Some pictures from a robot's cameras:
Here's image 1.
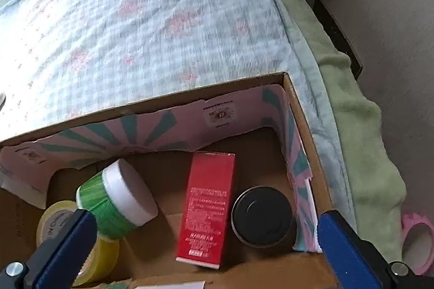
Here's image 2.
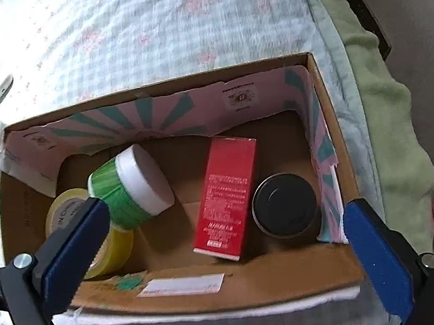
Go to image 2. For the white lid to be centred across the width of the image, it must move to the right.
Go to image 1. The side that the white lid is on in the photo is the left.
